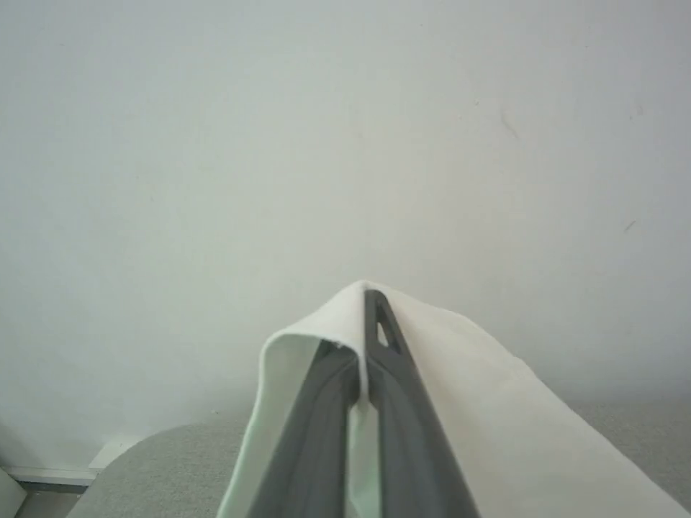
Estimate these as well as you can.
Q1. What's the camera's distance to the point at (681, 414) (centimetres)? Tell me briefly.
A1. The point at (681, 414) sits 25.3cm from the camera.

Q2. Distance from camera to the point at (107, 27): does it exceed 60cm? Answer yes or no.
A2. no

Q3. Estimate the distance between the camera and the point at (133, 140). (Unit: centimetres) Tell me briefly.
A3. The camera depth at the point at (133, 140) is 36.7cm.

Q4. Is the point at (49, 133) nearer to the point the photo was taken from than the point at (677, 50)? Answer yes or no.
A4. no

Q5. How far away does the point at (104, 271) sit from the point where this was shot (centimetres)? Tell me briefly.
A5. From the lens, the point at (104, 271) is about 46.1cm away.

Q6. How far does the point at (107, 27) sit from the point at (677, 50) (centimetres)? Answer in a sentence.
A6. Taking depth into account, the point at (677, 50) and the point at (107, 27) are 47.4cm apart.

